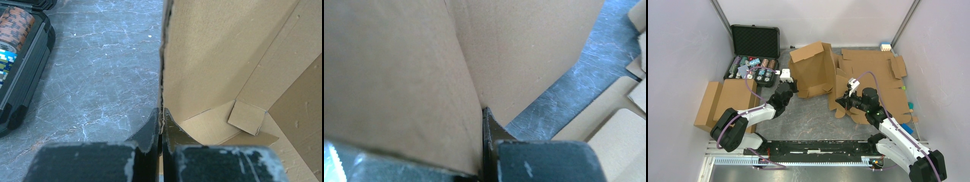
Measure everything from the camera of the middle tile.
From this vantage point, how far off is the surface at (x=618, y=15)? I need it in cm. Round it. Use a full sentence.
By my estimate, the surface at (x=618, y=15) is 29 centimetres from the camera.
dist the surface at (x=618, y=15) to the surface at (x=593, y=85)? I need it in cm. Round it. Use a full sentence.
The vector from the surface at (x=618, y=15) to the surface at (x=593, y=85) has a length of 14 centimetres.
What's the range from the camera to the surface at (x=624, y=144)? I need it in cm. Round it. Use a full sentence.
The camera sees the surface at (x=624, y=144) at a depth of 22 centimetres.
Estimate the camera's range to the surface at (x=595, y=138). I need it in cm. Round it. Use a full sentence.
The surface at (x=595, y=138) has a depth from the camera of 23 centimetres.
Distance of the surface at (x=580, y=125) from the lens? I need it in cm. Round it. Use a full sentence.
The photo places the surface at (x=580, y=125) at a depth of 25 centimetres.
